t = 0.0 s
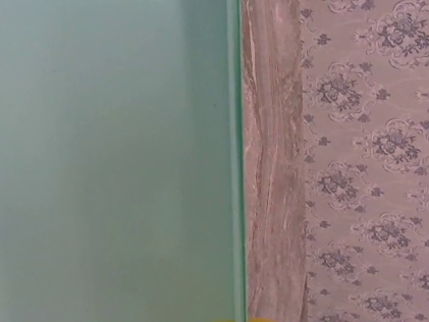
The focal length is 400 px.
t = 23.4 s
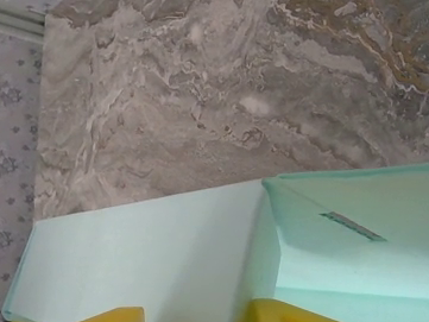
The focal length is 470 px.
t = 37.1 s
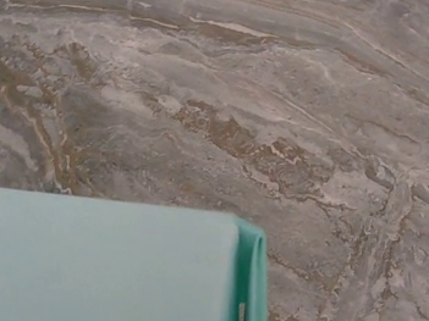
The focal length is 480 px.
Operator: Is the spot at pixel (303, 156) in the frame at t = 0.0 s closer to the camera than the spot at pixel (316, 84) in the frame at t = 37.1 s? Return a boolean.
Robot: false
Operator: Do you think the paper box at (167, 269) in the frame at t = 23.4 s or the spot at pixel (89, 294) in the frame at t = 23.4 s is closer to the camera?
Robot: the paper box at (167, 269) in the frame at t = 23.4 s
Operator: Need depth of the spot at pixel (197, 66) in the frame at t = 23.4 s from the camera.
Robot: 16.8 inches
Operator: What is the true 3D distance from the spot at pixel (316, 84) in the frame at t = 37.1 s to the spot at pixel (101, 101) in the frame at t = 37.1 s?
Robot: 6.7 inches
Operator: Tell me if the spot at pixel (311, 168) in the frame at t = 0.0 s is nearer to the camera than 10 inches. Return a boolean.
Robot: false
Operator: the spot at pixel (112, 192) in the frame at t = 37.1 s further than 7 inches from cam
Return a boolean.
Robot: true
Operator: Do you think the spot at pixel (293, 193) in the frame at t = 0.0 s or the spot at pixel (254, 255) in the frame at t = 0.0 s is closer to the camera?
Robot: the spot at pixel (254, 255) in the frame at t = 0.0 s
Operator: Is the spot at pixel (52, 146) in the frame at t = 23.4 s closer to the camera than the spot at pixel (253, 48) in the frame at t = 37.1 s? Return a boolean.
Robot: false
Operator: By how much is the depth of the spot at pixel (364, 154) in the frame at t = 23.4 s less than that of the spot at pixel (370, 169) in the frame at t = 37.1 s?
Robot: 2.7 inches
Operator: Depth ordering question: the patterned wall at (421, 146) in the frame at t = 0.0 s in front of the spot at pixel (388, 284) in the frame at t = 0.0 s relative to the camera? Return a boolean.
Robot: true
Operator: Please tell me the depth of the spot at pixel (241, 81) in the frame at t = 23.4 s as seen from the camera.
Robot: 15.0 inches
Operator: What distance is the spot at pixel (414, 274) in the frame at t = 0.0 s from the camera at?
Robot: 18.7 inches
